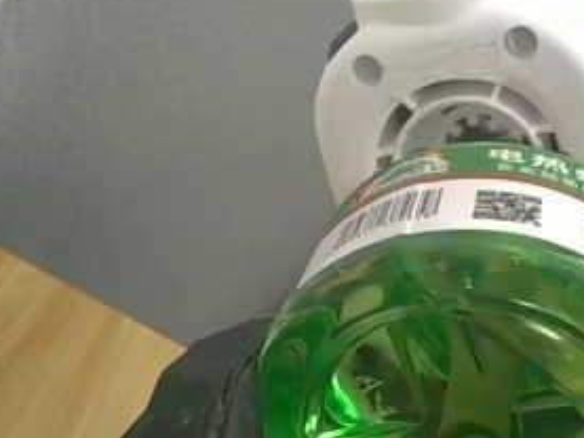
| d(the surface at x=173, y=401, the surface at x=582, y=17) (cm) | 9.7 |
| point-to-point distance the surface at x=344, y=55–the surface at x=89, y=371 (cm) | 42.6 |
| depth to the surface at x=437, y=413 (cm) | 8.6 |
| viewer distance to the surface at x=15, y=407 (cm) | 47.4 |
| range the surface at x=15, y=407 to the surface at x=437, y=413 (cm) | 42.9 |
| the surface at x=173, y=401 distance to camera (cm) | 8.0 |
| shallower of the surface at x=582, y=17 and the surface at x=89, y=371 | surface at x=582, y=17 |
| the surface at x=485, y=51 depth from viewpoint (cm) | 13.6 |
